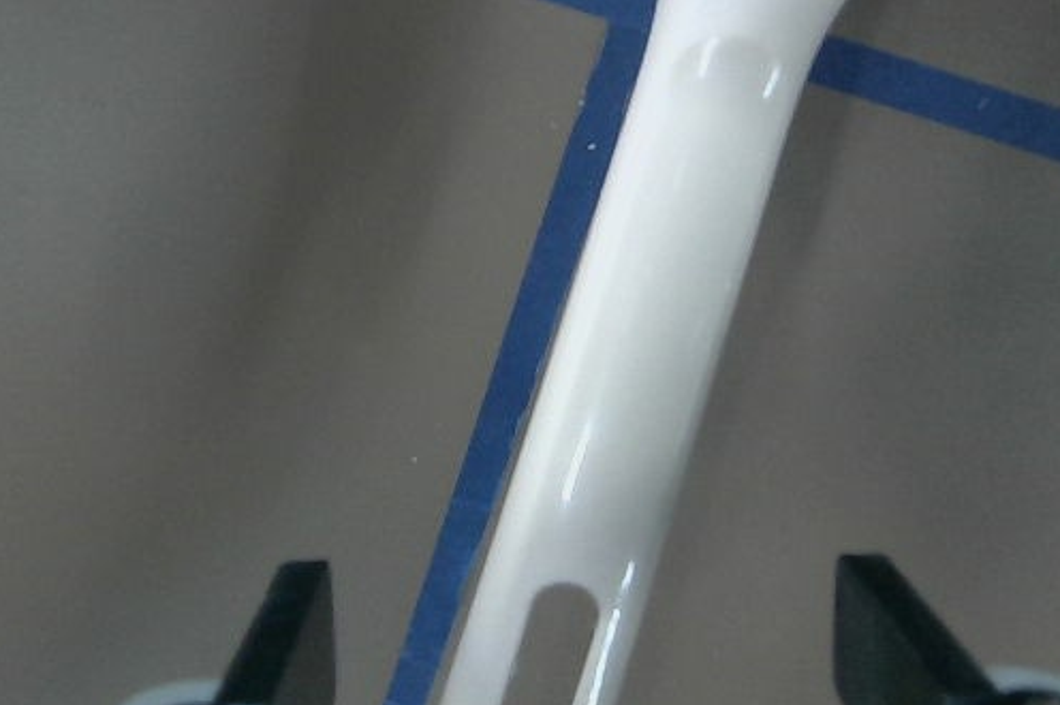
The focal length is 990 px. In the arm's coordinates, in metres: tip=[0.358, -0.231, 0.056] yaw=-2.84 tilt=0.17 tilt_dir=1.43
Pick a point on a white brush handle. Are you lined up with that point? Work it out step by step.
White brush handle: at (674, 300)
Going straight down, the gripper lands at: (582, 599)
Offset right in the image ≈ 0.013 m
Offset up in the image ≈ 0.053 m
Image right, in the arm's axes = (cos(yaw), sin(yaw)) = (cos(-2.84), sin(-2.84)) = (-0.955, -0.297)
Image up, in the arm's axes = (-sin(yaw), cos(yaw)) = (0.297, -0.955)
Move = offset right × image right + offset up × image up = 0.013 × (-0.955, -0.297) + 0.053 × (0.297, -0.955) = (0.003, -0.054) m
New position = tip + move = (0.358, -0.231) + (0.003, -0.054) = (0.361, -0.285) m
Distance to move = √(0.003² + (-0.054)²) = 0.054 m
Lined up (within 0.02 m)? 0.054 ≥ 0.02, so no
